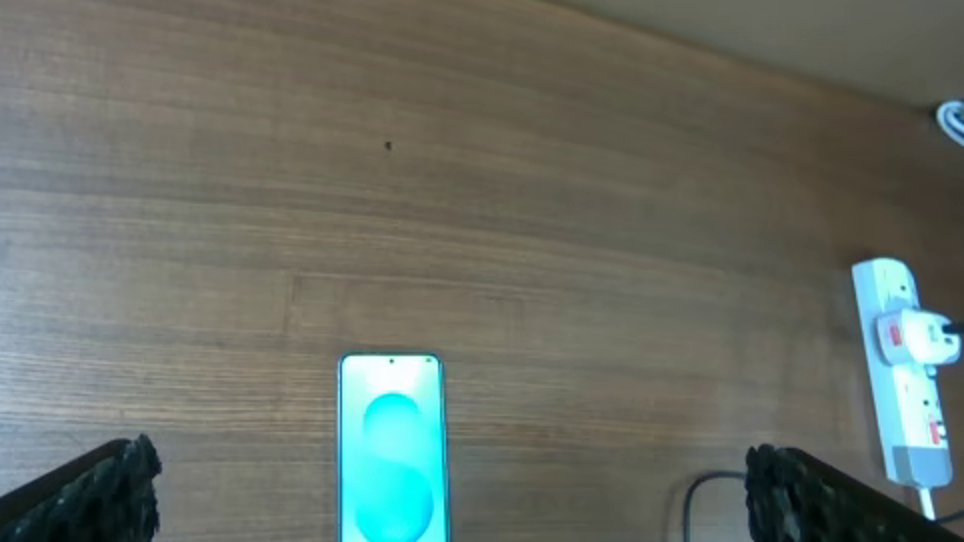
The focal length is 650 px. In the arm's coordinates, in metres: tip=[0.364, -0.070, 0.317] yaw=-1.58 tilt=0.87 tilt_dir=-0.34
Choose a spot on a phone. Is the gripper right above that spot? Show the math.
Phone: pixel (393, 449)
Spot straight below the gripper: (264, 480)
Offset right in the image ≈ 0.077 m
Offset up in the image ≈ 0.020 m
Image right, in the arm's axes = (cos(yaw), sin(yaw)) = (cos(-1.58), sin(-1.58)) = (-0.009, -1.000)
Image up, in the arm's axes = (-sin(yaw), cos(yaw)) = (1.000, -0.009)
Move = offset right × image right + offset up × image up = 0.077 × (-0.009, -1.000) + 0.020 × (1.000, -0.009) = (0.019, -0.077) m
Target = tip + move = (0.364, -0.070) + (0.019, -0.077) = (0.383, -0.147) m
Distance to move = √(0.019² + (-0.077)²) = 0.079 m
Lined up (within 0.02 m)? 0.079 ≥ 0.02, so no
